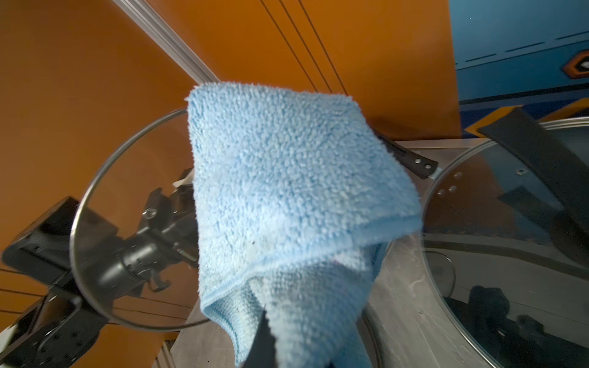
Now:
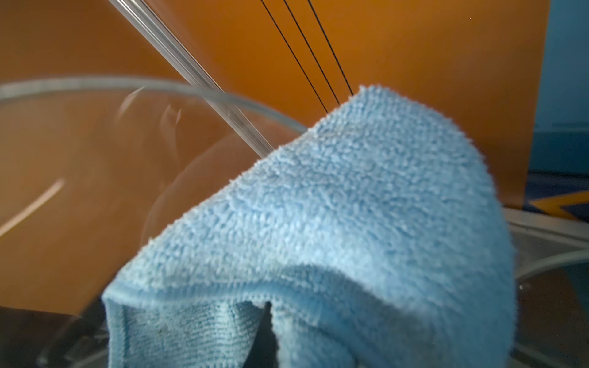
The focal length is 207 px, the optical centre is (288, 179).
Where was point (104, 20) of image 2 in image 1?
[108, 16]
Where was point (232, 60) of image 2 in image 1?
[227, 45]
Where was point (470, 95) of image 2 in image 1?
[412, 48]
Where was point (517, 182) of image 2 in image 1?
[455, 114]
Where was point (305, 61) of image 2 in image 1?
[291, 37]
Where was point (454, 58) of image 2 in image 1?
[398, 20]
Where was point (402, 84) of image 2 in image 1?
[366, 46]
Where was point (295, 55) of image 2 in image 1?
[282, 32]
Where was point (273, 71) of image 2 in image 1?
[264, 50]
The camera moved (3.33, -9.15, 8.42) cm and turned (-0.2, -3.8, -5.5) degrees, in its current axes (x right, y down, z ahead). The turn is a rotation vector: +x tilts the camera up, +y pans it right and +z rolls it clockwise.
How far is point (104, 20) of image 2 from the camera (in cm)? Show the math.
Same point in image 1: (108, 16)
Lens distortion: small, but non-square pixels can throw off triangulation
Depth by eye ≈ 45.8 cm
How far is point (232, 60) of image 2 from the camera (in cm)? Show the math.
Same point in image 1: (227, 45)
Lens distortion: small, but non-square pixels can throw off triangulation
Depth by eye ≈ 45.7 cm
